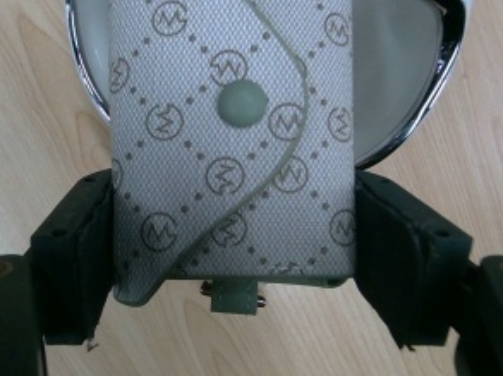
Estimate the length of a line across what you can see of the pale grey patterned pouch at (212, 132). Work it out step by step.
Physical size ≈ 4.9 cm
Endpoints: (112, 134), (351, 131)
Size in pixels = √((351 - 112)² + (134 - 131)²) = 239 px
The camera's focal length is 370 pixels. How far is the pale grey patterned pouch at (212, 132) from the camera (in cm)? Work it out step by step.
Distance = focal length · physical size / size in pixels = 370 · 4.9 / 239 = 7.6 cm
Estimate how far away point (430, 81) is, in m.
0.112
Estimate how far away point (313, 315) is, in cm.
23.7
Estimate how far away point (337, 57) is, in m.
0.078
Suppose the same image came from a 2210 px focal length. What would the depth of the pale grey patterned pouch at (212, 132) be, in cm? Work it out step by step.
Distance = focal length · physical size / size in pixels = 2210 · 4.9 / 239 = 45.3 cm
